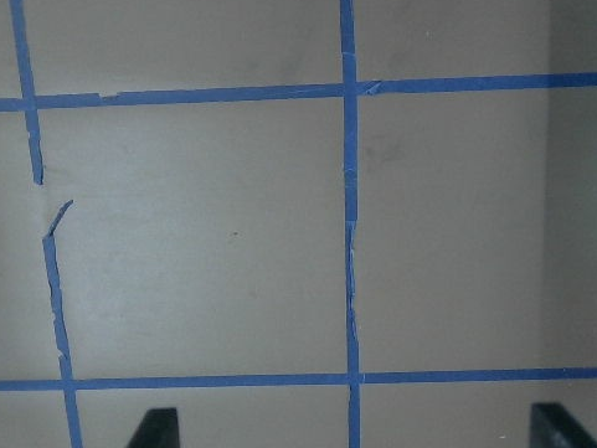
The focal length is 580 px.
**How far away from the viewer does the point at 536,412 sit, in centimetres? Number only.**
14.1

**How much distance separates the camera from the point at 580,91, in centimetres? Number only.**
42.7

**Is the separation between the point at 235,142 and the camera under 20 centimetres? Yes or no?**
No

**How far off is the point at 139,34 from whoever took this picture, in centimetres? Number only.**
43.0

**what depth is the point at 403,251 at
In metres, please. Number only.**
0.465

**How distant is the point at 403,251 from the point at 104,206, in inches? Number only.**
9.6

